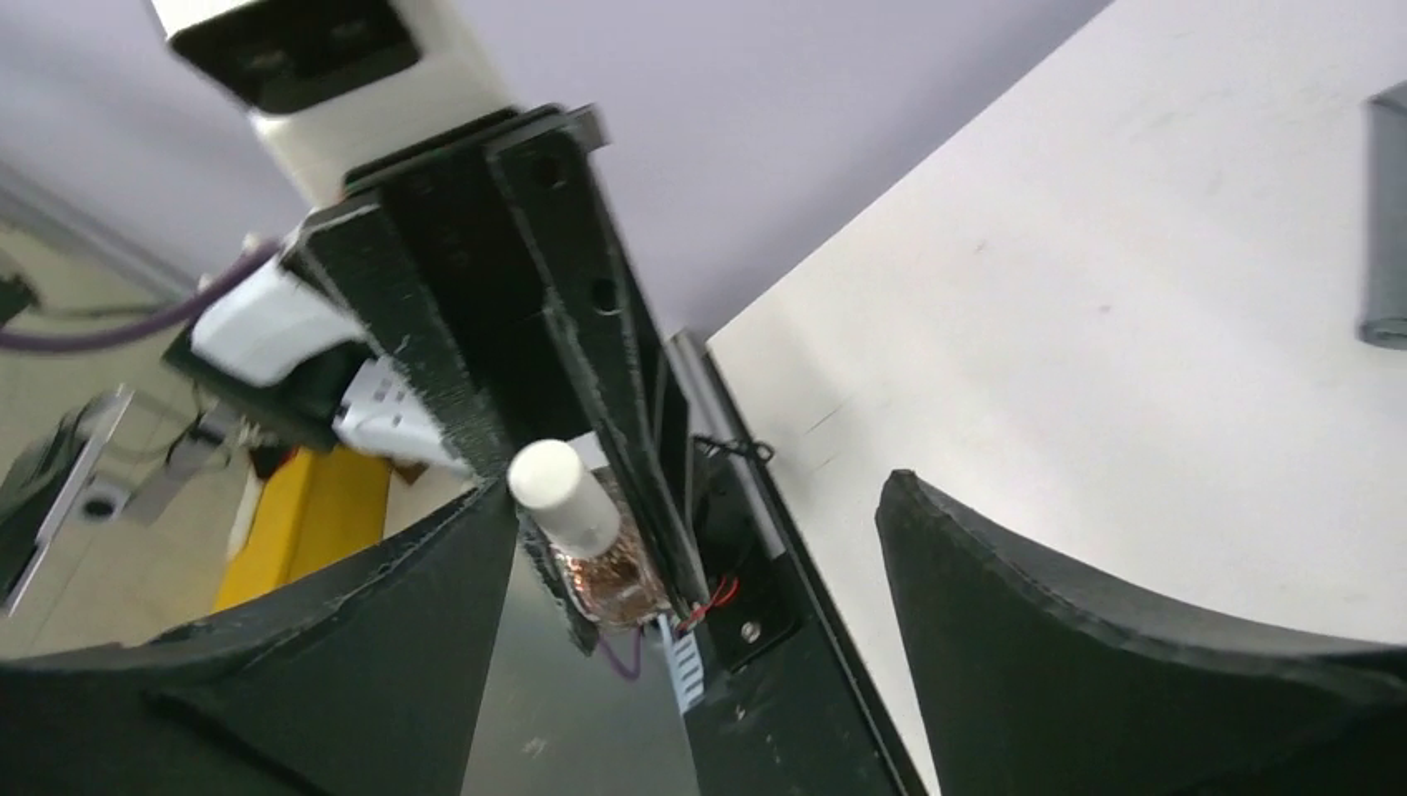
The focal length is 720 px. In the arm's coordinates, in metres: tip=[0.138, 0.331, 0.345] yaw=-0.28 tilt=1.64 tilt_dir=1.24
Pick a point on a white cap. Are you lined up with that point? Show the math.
White cap: pixel (555, 488)
Where the gripper would land if lowered straight down: below the picture
Gap right in the picture ~ -0.019 m
Gap up in the picture ~ -0.004 m
Picture right, in the arm's axes = (cos(yaw), sin(yaw)) = (cos(-0.28), sin(-0.28)) = (0.961, -0.276)
Picture up, in the arm's axes = (-sin(yaw), cos(yaw)) = (0.276, 0.961)
Move = gap right * picture right + gap up * picture up = -0.019 * (0.961, -0.276) + (-0.004) * (0.276, 0.961) = (-0.019, 0.001) m
New position = tip + move = (0.138, 0.331) + (-0.019, 0.001) = (0.119, 0.332) m
Distance to move = sqrt((-0.019)**2 + 0.001**2) = 0.019 m
Lined up (within 0.02 m)? 0.019 < 0.02, so yes
